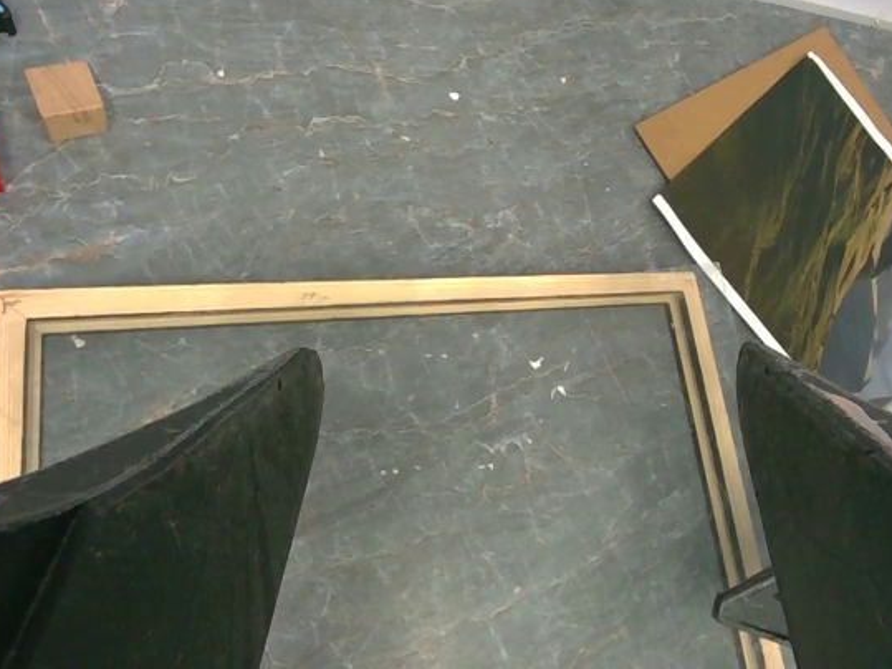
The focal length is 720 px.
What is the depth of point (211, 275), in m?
0.412
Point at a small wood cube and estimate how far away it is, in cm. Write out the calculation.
Position in the image: (63, 85)
Edge pixels: (56, 66), (80, 136)
Span in the image = √((80 - 56)² + (136 - 66)²) = 74 px
Real span ≈ 3.8 cm
Depth = focal length · real span / span in the image = 720 · 3.8 / 74 = 37.0 cm
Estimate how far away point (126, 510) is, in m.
0.077
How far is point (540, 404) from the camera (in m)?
0.475
